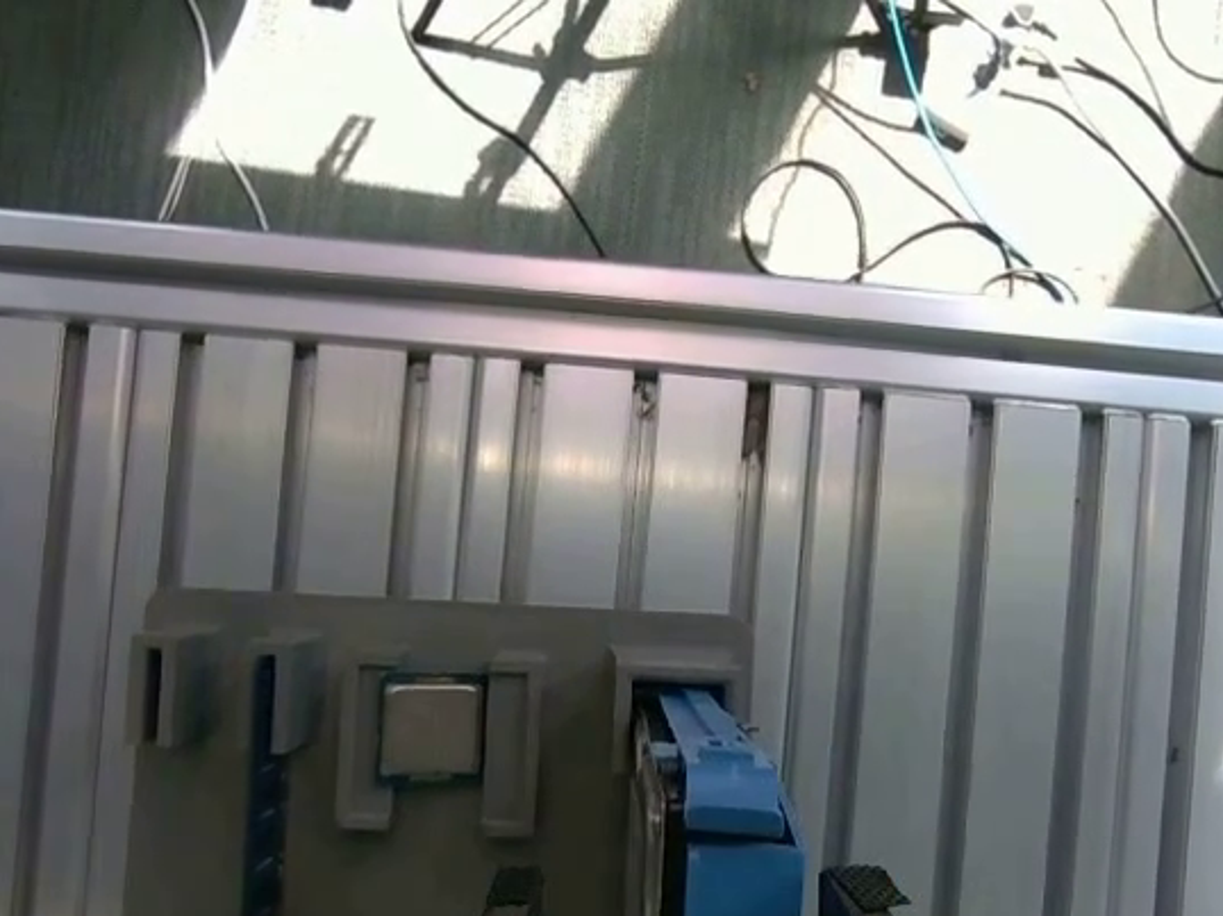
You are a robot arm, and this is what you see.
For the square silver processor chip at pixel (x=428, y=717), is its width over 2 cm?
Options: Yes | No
Yes
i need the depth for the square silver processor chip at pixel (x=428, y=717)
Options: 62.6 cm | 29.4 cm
29.4 cm
